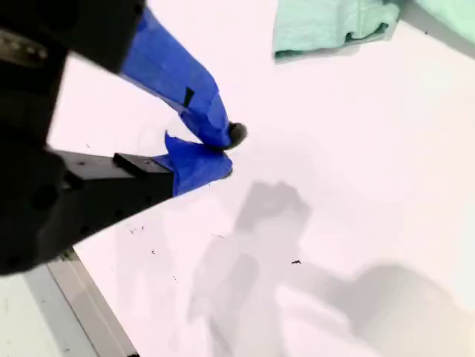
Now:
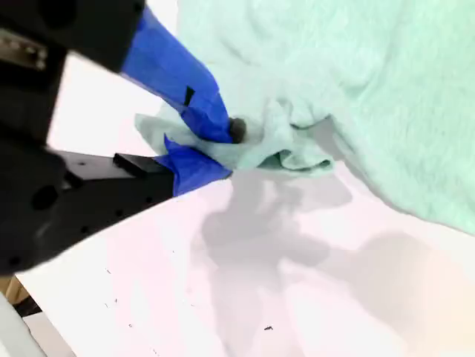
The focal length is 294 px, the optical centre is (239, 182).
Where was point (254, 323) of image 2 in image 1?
[286, 262]
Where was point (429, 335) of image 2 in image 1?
out of view
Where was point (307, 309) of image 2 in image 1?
[350, 250]
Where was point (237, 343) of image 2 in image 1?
[262, 282]
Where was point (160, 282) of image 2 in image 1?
[189, 217]
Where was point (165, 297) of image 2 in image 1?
[191, 233]
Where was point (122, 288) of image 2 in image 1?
[146, 222]
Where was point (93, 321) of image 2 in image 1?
[108, 254]
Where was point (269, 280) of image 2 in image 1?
[313, 218]
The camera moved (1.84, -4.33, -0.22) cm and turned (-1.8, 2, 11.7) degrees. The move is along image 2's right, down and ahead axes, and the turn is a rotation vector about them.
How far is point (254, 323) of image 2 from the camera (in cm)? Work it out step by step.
In image 1: (286, 262)
Lens distortion: small
Corrected for the turn = (286, 262) rotated by (1.8, -2, -11.7) degrees = (289, 242)
Parallax in y = 242 − 323 = -81 px
Pixels from centre = 242 − 182 = 60 px
Depth = (focal length × move down − pixels from centre × move ahead) ÷ parallax = (294 × (-4.33) − 60 × (-0.22)) ÷ (-81) = (-1273.02 − (-13.2)) ÷ (-81) = -1259.82 ÷ (-81) = 15.6 cm
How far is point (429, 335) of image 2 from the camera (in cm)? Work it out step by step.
In image 1: out of view, so can't triangulate
Depth ≈ 10.7 cm
